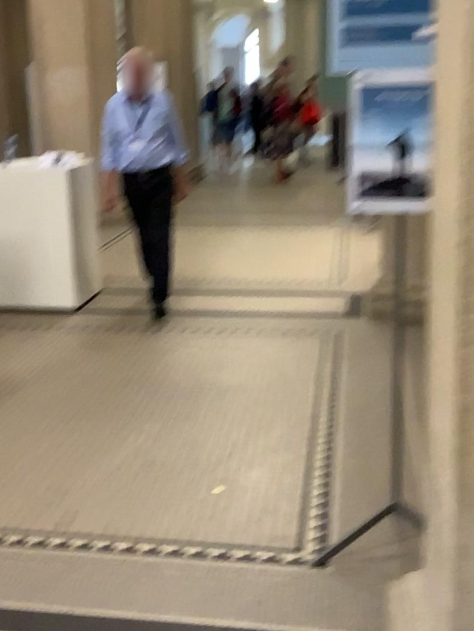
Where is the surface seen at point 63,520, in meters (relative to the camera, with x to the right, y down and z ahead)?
(-0.61, 0.72, 3.09)

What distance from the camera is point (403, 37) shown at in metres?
2.54

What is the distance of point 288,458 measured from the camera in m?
3.57

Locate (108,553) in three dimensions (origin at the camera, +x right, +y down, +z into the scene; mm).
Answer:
(-418, 770, 2867)

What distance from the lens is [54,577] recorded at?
272 cm

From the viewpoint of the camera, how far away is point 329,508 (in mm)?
3145

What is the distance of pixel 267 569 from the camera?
2.76 metres

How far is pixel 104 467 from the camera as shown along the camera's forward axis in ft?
11.5

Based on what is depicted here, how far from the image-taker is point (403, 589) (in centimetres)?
219

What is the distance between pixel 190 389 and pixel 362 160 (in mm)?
2042

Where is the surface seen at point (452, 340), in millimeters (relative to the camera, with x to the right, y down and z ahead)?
(382, 43, 1583)

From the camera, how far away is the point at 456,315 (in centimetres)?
156

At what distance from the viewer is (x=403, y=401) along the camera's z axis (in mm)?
4076
